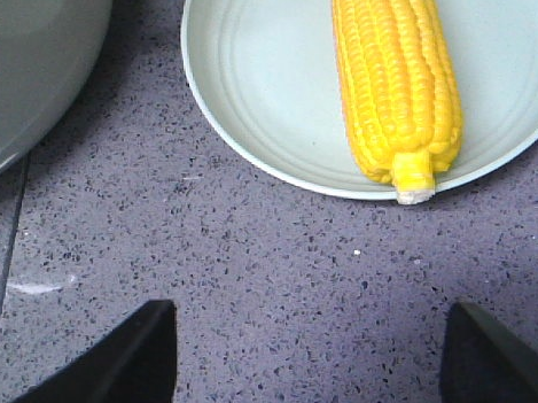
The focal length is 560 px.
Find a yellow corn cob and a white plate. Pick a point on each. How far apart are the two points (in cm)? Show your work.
Yellow corn cob: at (402, 110), depth ~ 22.2 cm
White plate: at (514, 1), depth ~ 28.8 cm
Offset in the image plane ~ 9.3 cm
Depth offset = 28.8 - 22.2 = 6.6 cm
Straight-line distance = sqrt(offset in the image plane**2 + depth offset**2) = sqrt(9.3**2 + 6.6**2) = 11.4 cm
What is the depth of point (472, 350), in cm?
10.2
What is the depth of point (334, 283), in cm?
25.3
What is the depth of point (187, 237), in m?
0.268
